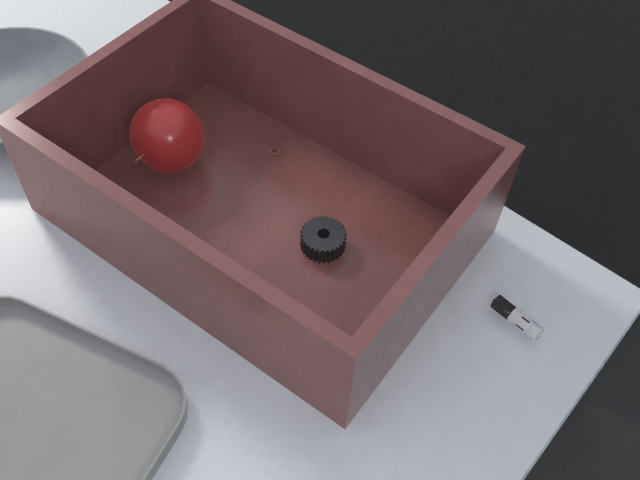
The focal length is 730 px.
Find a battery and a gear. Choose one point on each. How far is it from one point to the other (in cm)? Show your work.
Battery: pixel (517, 317), depth ≈ 64.8 cm
Gear: pixel (323, 239), depth ≈ 68.3 cm
Gap in the image plane ≈ 18.7 cm
Depth gap = 68.3 − 64.8 = 3.5 cm
Straight-line distance = √(gap in the image plane² + depth gap²) = √(18.7² + 3.5²) = 19.0 cm
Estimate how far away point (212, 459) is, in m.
0.574
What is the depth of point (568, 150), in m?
1.068
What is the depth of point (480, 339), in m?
0.649
